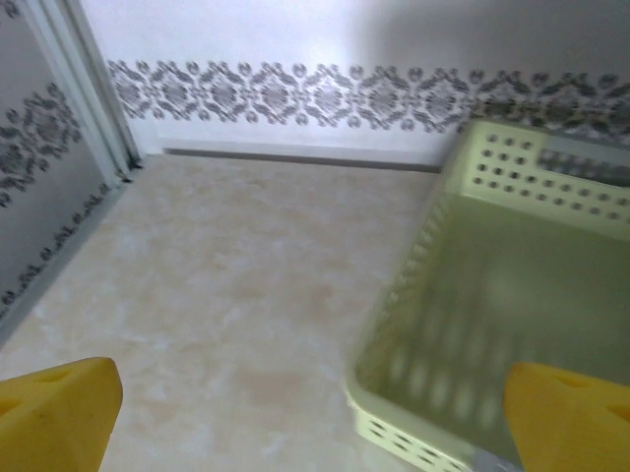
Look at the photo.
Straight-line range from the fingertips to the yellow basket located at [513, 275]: 28.7 cm.
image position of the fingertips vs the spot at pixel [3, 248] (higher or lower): Lower.
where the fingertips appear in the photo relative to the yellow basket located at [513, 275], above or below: Below.
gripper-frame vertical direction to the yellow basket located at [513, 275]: Down.
